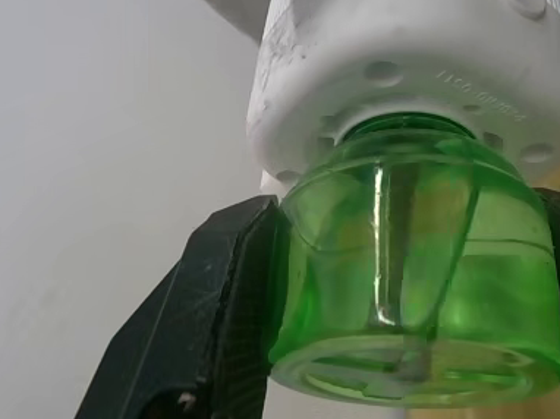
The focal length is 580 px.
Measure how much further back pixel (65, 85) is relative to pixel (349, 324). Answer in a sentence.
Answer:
The distance from the camera to pixel (65, 85) exceeds that to pixel (349, 324) by 35 centimeters.
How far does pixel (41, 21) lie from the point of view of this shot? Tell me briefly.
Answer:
By my estimate, pixel (41, 21) is 45 centimeters from the camera.
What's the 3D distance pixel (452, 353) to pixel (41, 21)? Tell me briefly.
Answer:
The straight-line distance between pixel (452, 353) and pixel (41, 21) is 45 centimeters.
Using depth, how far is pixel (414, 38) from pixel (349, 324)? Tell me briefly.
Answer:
The distance of pixel (414, 38) from pixel (349, 324) is about 4 centimeters.
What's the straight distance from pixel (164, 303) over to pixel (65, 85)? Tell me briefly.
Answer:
From pixel (164, 303) to pixel (65, 85) it is 39 centimeters.
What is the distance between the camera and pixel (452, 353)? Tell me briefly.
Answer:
Measured from the camera, pixel (452, 353) is 7 centimeters away.
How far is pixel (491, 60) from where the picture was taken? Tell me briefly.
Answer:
The camera sees pixel (491, 60) at a depth of 8 centimeters.
